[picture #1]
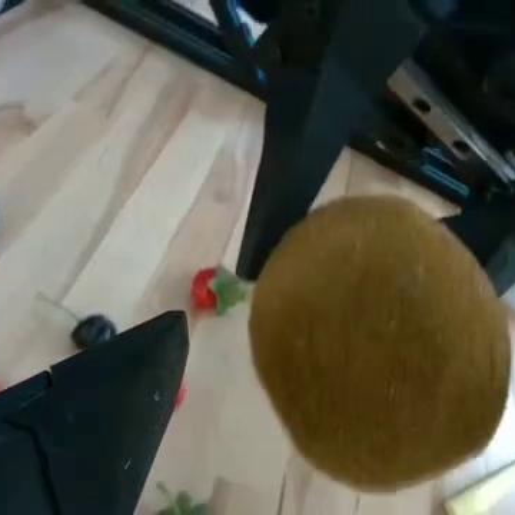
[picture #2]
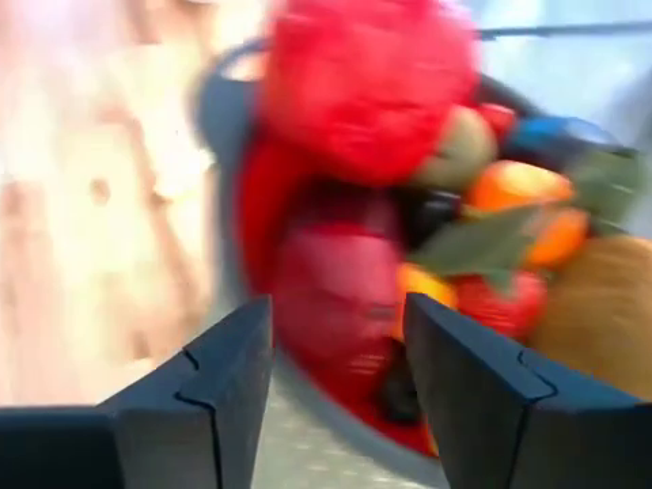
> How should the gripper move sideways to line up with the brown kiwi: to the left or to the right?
right
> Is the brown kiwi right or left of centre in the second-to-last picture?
right
